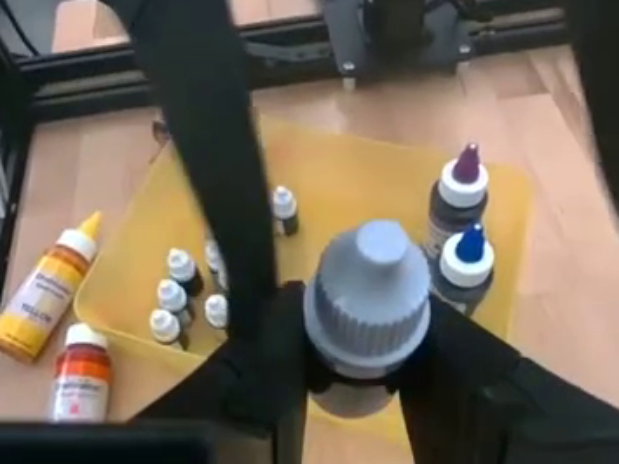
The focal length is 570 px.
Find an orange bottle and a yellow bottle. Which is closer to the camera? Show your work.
Orange bottle: at (82, 382), depth ≈ 34.9 cm
Yellow bottle: at (32, 313), depth ≈ 38.4 cm
Compare the depths: 34.9 < 38.4
Closer to the camera: orange bottle
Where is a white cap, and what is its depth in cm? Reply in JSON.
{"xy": [164, 321], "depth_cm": 35.7}
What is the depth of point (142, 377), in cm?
37.7
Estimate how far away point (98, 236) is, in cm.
45.1
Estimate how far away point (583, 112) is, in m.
0.486
